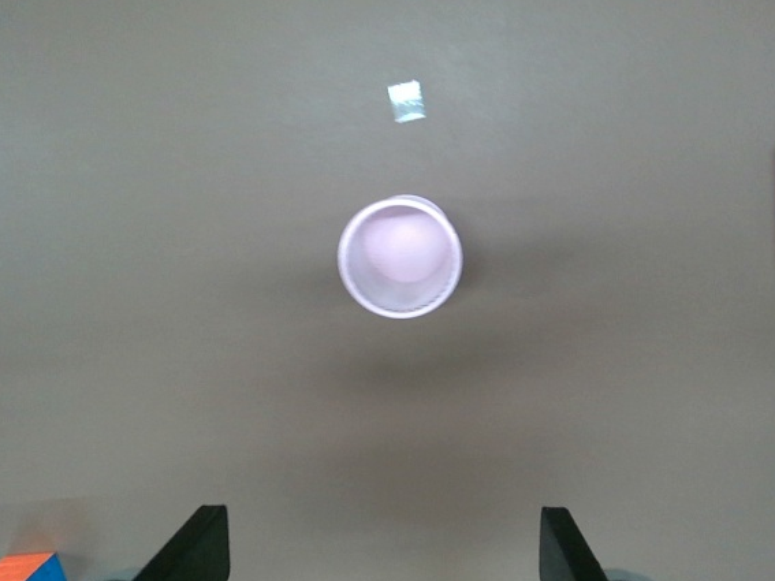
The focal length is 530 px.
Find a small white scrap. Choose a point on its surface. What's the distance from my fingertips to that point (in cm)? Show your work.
Where the fingertips would meet: pixel (386, 519), depth ~ 16.4 cm
Small white scrap: pixel (405, 95), depth ~ 44.7 cm
Forward = object depth - fingertip depth = 44.7 - 16.4 = 28.3 cm
Right of the fingertips ~ -0.2 cm
Down from the fingertips ~ -25.2 cm
Distance = sqrt(forward**2 + right**2 + down**2) = sqrt(28.3**2 + (-0.2)**2 + (-25.2)**2) = 37.9 cm
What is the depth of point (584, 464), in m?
0.55
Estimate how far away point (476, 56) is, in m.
0.44
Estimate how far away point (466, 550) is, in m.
0.58
